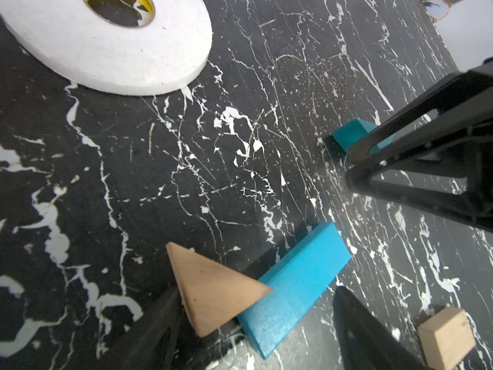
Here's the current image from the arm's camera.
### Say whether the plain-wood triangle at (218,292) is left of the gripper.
yes

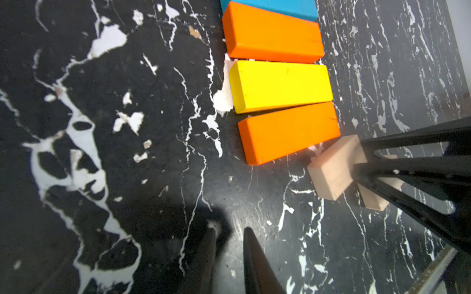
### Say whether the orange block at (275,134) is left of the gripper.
no

